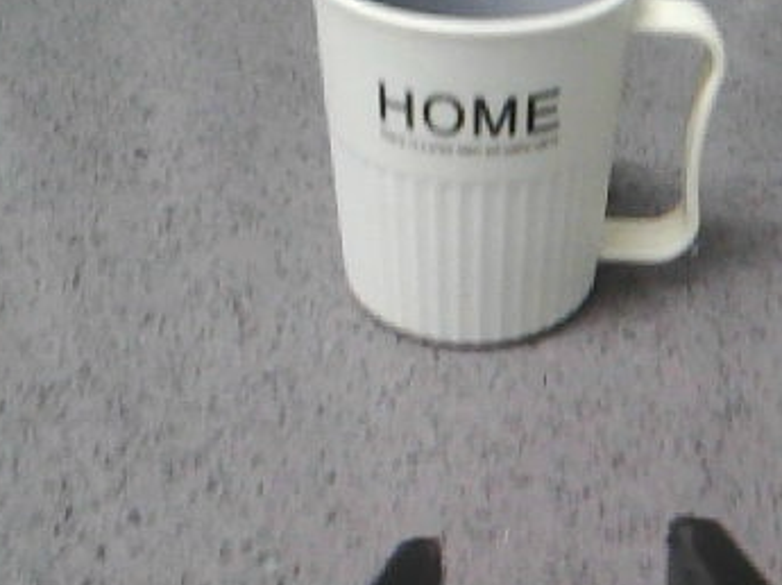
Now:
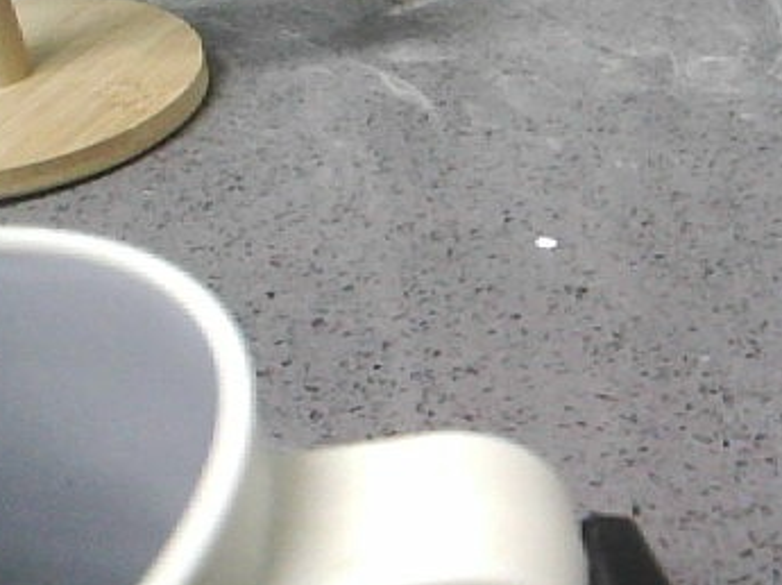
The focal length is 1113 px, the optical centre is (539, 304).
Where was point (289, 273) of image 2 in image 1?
hidden
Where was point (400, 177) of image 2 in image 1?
out of view
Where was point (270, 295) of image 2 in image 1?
hidden
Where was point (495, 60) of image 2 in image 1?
out of view
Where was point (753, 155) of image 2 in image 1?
out of view
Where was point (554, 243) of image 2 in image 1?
hidden
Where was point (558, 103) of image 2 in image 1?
out of view
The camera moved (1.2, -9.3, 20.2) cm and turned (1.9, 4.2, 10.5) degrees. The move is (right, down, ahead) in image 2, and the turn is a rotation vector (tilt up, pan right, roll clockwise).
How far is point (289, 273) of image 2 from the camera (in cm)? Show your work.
Match in image 1: hidden, so can't triangulate
Depth by eye ≈ 28.2 cm
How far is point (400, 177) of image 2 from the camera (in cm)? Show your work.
Match in image 1: out of view, so can't triangulate
Depth by eye ≈ 31.8 cm
